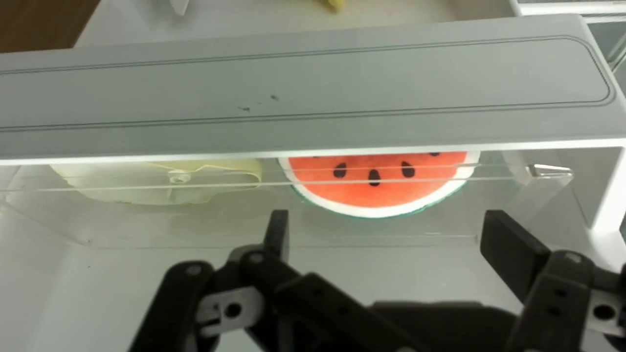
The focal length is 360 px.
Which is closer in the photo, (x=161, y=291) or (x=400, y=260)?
(x=161, y=291)

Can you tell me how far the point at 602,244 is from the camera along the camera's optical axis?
210mm

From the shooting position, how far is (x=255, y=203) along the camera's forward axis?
0.327 meters

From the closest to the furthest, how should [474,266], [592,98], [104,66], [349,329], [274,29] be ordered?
[349,329] < [592,98] < [104,66] < [474,266] < [274,29]

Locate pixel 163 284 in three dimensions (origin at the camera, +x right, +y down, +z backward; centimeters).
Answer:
(-4.3, 3.1, -10.2)

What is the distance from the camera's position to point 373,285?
28.2 centimetres

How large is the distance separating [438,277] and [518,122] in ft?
0.511

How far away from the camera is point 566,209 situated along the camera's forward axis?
22.6 centimetres

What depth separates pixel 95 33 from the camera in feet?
1.282

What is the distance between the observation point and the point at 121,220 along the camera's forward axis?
32.2cm

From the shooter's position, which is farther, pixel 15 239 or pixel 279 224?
pixel 15 239

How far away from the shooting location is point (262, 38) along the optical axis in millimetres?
215

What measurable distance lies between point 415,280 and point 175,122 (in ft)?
0.686

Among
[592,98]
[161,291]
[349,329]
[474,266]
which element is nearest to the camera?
[349,329]

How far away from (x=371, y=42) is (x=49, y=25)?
905mm

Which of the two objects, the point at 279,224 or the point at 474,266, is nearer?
the point at 279,224

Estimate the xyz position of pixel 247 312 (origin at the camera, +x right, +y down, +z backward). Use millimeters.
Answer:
(-21, 44, -117)

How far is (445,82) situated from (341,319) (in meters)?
0.141

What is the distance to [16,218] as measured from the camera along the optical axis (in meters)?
0.286

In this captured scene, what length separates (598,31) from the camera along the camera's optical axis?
32.95 inches

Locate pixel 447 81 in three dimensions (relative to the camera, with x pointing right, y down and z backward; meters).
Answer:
(0.068, -0.048, -0.181)

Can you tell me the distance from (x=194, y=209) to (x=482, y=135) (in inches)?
10.03

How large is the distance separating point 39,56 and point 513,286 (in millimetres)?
296
